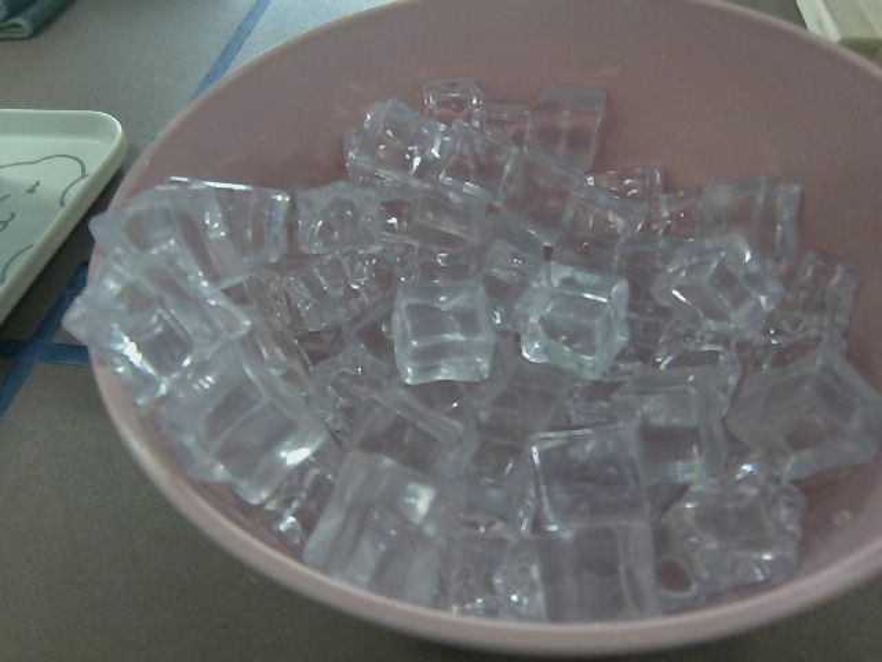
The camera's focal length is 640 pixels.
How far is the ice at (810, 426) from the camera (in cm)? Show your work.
True size ~ 2.5 cm
Opposite edges: (787, 366), (826, 468)
Size in the image = sqrt((826 - 787)**2 + (468 - 366)**2) = 109 px
Depth = focal length * true size / size in the image = 640 * 2.5 / 109 = 14.7 cm
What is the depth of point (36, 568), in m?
0.200
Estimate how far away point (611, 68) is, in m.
0.217
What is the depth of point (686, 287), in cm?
17.6
